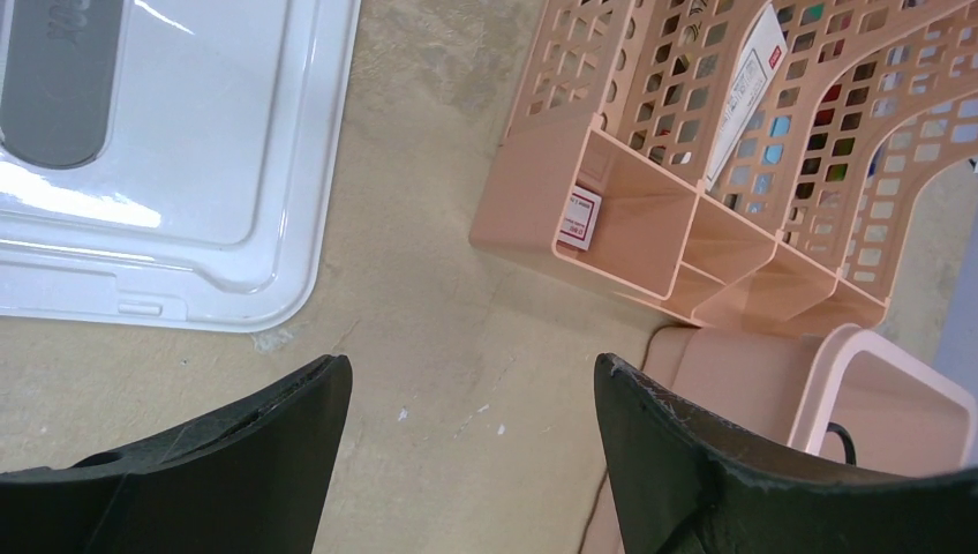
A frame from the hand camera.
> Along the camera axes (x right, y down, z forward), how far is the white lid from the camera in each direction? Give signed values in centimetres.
-14.7, -2.0, 21.7
